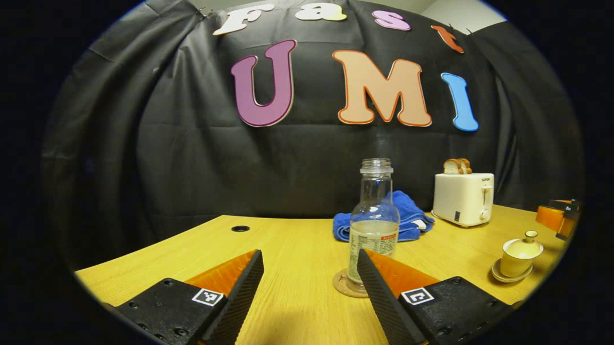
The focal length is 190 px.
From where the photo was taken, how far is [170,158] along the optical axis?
51.1 centimetres

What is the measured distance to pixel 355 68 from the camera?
1.568ft

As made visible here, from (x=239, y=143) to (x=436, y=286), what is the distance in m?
0.58

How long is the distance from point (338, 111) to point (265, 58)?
303 mm

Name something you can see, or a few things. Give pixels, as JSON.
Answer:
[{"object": "water bottle", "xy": [374, 221]}]

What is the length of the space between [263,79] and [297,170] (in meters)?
0.33

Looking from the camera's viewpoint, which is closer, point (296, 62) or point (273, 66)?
point (273, 66)

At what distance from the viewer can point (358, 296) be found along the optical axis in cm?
17.1

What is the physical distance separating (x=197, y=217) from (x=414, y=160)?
764 millimetres

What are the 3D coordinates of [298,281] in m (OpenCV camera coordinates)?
(-0.013, 0.176, 0.219)

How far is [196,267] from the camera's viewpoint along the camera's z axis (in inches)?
8.88

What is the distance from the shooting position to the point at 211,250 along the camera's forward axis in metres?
0.30

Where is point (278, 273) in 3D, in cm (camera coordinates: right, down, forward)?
(-4.5, 17.5, 23.9)

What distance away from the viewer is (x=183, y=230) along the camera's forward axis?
21.33 inches

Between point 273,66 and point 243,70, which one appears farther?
point 243,70

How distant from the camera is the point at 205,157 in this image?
21.30 inches

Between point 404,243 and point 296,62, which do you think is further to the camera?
point 296,62

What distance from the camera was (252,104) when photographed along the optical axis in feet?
1.64
